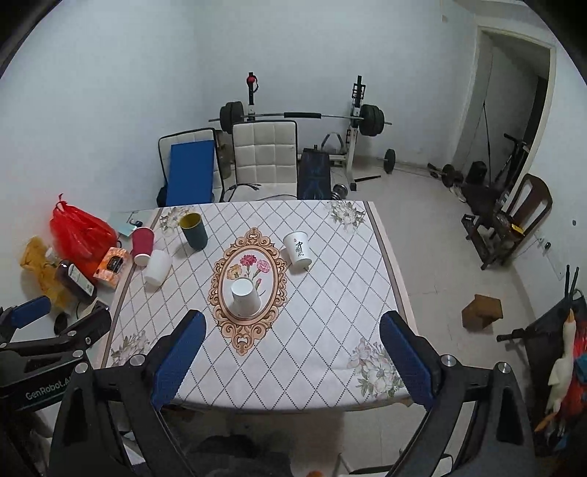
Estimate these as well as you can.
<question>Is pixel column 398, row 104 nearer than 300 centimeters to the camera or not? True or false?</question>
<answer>true</answer>
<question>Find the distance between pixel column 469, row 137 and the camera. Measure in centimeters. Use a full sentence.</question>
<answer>The distance from the camera to pixel column 469, row 137 is 197.9 centimeters.</answer>
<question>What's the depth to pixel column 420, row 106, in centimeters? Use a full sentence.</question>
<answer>Pixel column 420, row 106 sits 185.1 centimeters from the camera.</answer>
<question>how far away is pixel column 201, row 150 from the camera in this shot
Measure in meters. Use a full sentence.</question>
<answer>From where the picture was taken, pixel column 201, row 150 is about 1.113 meters away.</answer>
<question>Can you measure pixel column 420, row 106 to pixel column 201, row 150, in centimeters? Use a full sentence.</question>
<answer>Pixel column 420, row 106 and pixel column 201, row 150 are 232.5 centimeters apart.</answer>
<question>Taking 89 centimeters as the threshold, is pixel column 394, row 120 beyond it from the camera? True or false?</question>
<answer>true</answer>
